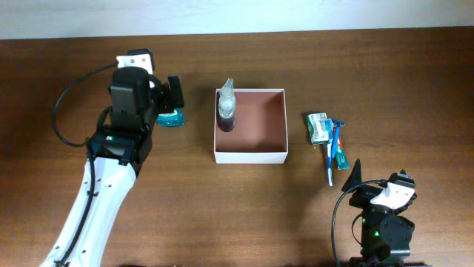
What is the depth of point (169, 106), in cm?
68.0
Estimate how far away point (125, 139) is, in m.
0.521
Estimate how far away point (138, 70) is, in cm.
56.4
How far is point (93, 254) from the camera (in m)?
0.427
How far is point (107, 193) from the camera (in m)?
0.468
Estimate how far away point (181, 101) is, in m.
0.698
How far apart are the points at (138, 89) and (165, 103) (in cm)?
13.7
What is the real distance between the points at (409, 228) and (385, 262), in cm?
8.3
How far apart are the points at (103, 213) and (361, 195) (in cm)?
50.1
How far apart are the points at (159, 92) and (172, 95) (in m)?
0.035
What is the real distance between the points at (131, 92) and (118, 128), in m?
0.078
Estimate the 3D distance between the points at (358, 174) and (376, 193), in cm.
5.1
